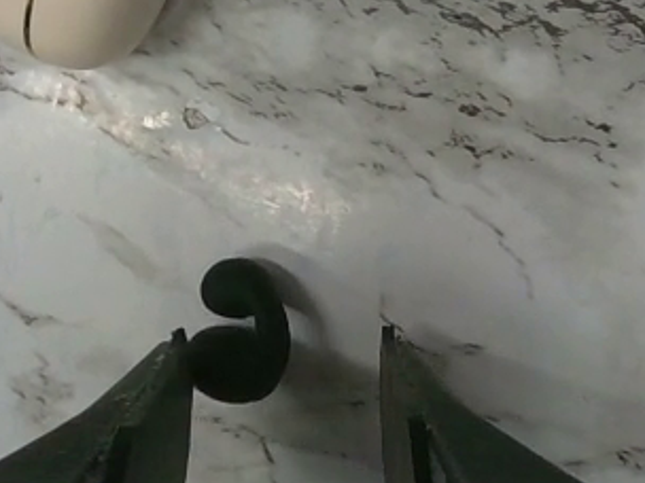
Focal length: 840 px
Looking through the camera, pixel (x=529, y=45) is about 5.4 inches away.
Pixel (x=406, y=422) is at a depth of 4.3 inches.
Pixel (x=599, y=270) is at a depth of 5.6 inches.
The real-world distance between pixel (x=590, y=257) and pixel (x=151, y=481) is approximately 3.2 inches.
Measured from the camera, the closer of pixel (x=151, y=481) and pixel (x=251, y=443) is pixel (x=151, y=481).
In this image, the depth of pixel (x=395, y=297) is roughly 6.0 inches.
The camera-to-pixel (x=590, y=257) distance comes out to 5.6 inches.
